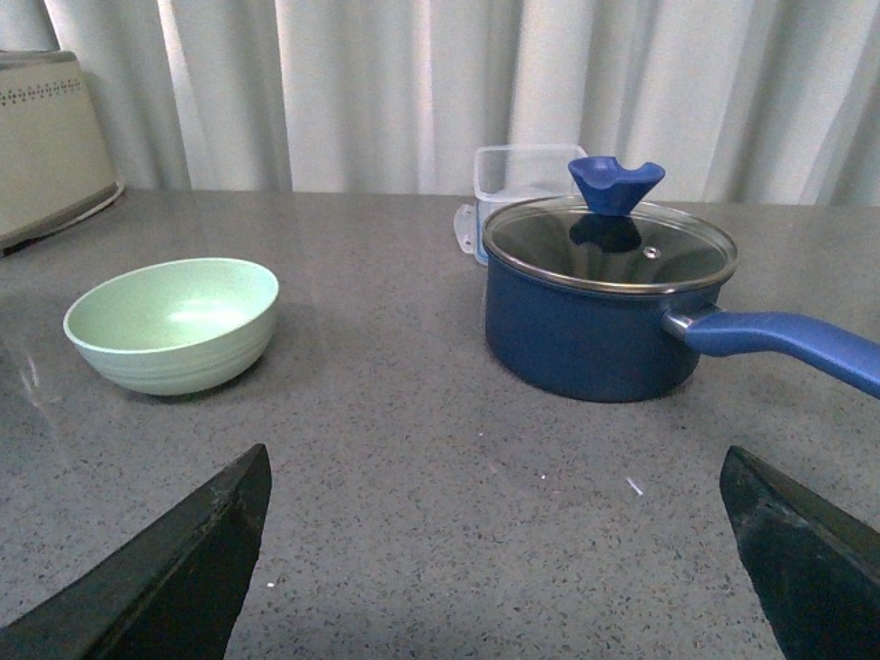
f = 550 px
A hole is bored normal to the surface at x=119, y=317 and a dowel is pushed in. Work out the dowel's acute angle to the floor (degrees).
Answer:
19
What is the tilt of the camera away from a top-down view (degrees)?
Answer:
60
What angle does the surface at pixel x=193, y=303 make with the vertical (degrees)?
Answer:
27
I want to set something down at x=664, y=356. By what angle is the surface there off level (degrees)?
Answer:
82
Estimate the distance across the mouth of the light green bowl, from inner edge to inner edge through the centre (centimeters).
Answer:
13.1
